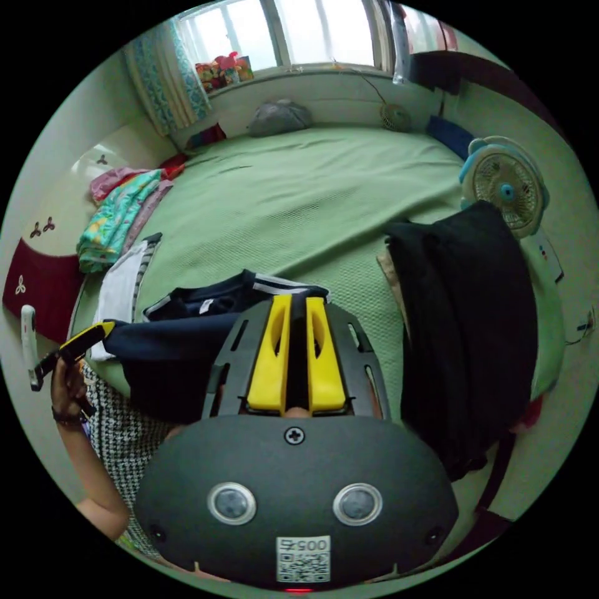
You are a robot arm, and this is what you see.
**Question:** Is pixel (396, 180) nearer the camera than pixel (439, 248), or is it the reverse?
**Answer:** Pixel (439, 248)

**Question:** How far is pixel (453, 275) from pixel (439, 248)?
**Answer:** 4.1 centimetres

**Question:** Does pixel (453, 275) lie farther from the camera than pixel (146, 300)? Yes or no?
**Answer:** No

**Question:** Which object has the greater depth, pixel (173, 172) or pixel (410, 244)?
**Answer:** Pixel (173, 172)

